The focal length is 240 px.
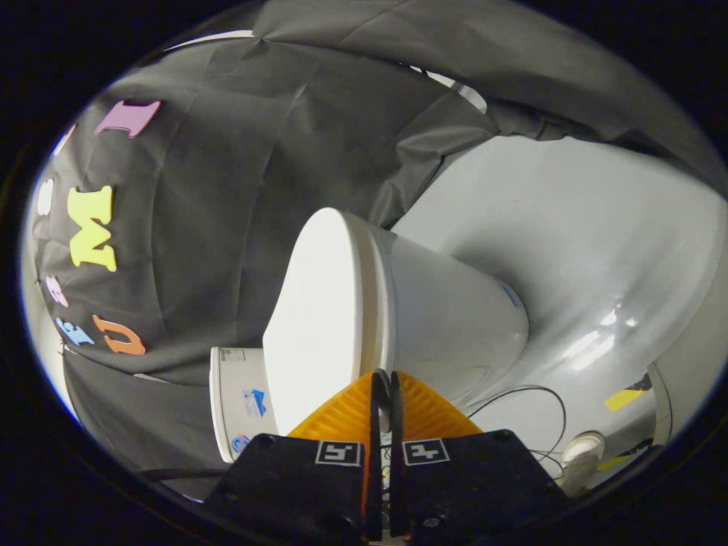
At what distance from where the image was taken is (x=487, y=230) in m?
0.562

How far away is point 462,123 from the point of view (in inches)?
23.16

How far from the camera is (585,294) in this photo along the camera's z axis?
31.4 centimetres

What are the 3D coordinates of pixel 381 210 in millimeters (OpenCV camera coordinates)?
(66, -290, 959)

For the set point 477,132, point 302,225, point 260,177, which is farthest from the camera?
point 302,225

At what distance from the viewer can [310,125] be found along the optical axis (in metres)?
0.656

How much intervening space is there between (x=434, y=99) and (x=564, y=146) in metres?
0.424

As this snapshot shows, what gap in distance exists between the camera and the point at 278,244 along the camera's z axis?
92.2 centimetres

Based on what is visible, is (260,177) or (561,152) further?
(260,177)

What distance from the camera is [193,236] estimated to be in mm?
743

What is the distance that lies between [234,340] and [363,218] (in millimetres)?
952

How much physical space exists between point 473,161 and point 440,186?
0.158 m

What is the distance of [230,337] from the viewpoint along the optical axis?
1.083 meters

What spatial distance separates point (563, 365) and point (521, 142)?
0.653 meters

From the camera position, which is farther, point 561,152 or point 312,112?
point 312,112

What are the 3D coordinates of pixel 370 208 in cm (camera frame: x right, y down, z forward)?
(2.3, -29.7, 96.0)

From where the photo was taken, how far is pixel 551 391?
1.017ft
